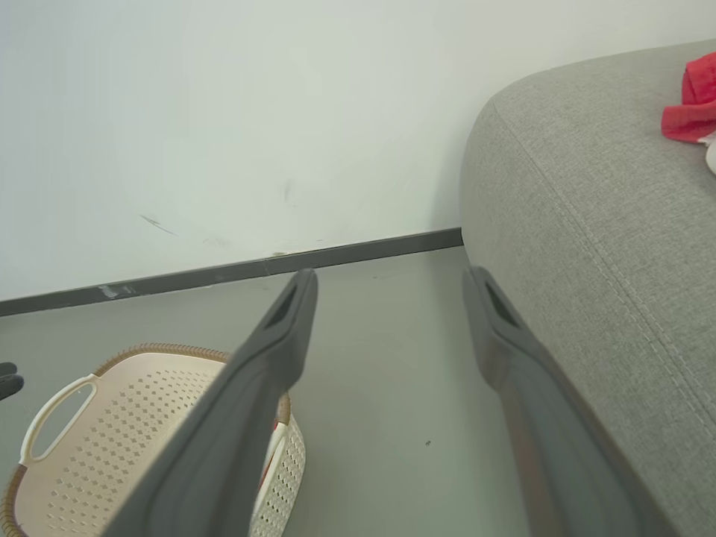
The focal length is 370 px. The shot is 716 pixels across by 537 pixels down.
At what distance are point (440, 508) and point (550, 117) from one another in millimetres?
421

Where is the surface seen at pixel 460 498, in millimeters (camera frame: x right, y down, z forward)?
(116, 260, 410)

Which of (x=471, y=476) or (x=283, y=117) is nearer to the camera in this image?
(x=471, y=476)

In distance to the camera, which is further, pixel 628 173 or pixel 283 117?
pixel 283 117

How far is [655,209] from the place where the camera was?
0.690 ft

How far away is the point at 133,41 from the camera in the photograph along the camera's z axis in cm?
44.3

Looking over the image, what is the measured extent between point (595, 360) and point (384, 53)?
417 mm

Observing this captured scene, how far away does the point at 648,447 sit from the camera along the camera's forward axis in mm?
171

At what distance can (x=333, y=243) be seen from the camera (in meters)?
0.689

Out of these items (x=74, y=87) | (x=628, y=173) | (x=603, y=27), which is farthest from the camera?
(x=74, y=87)

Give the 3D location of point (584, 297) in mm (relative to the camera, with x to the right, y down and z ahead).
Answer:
(141, 18, 224)

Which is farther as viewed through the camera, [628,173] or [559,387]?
[628,173]

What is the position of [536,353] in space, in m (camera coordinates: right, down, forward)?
(0.035, 0.017, 0.071)

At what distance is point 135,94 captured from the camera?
48.9 cm

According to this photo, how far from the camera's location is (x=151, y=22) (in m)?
0.428

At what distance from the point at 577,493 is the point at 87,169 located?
2.338 feet

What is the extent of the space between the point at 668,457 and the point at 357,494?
1.179 feet

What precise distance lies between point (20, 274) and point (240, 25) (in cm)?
69.5

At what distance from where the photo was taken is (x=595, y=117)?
288 mm

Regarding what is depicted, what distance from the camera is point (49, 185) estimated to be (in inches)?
23.25

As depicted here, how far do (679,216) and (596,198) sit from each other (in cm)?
5.0

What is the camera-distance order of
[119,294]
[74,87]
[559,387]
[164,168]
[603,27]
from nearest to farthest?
[559,387] → [603,27] → [74,87] → [164,168] → [119,294]

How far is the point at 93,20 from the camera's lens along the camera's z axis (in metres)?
0.424
